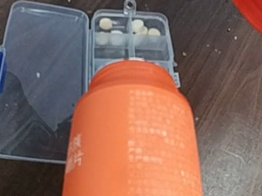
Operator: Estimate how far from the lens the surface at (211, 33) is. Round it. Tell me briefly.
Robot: Looks like 26 cm.
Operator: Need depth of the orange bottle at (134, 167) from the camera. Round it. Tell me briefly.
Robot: Somewhere near 8 cm.
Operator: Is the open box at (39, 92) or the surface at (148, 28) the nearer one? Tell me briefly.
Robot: The open box at (39, 92) sits closer.
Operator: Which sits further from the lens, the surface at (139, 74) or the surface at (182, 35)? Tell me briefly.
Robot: I'd go with the surface at (182, 35).
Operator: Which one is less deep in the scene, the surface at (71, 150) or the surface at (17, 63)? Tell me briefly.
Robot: That's the surface at (71, 150).
